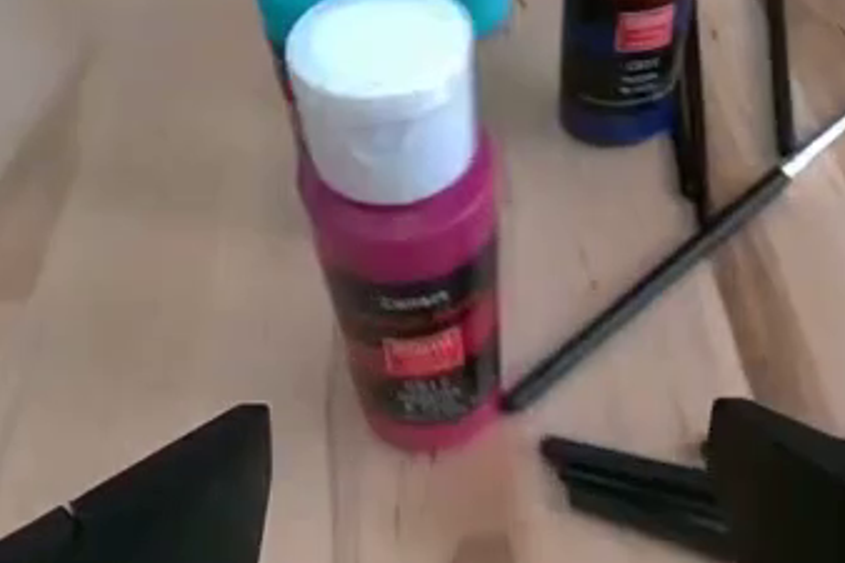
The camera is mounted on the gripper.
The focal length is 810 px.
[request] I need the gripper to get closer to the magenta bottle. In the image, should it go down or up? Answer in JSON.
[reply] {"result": "up"}
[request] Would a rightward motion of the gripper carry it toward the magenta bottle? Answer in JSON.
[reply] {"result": false}
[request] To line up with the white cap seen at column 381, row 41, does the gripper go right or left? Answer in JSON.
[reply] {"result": "left"}
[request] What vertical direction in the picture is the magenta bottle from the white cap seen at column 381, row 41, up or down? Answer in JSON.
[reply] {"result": "down"}
